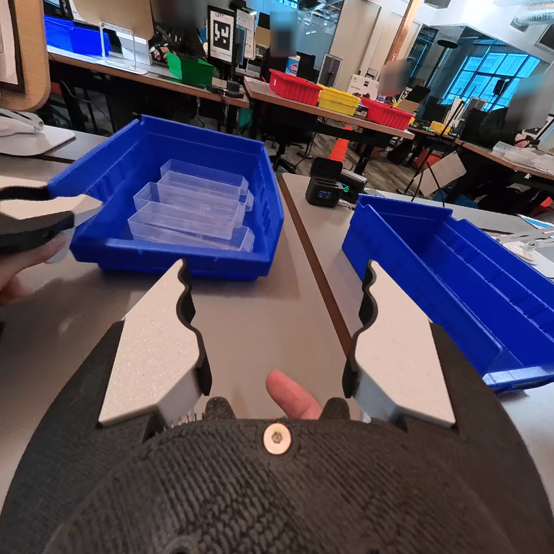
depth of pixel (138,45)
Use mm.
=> 1441 millimeters or so.
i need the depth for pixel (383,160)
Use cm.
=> Somewhere near 444.1 centimeters.
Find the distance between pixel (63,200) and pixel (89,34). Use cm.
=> It's about 186.9 centimeters.
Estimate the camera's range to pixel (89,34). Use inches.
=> Maybe 50.4 inches.
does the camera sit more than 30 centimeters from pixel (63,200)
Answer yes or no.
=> no
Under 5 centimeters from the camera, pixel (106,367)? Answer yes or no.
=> no
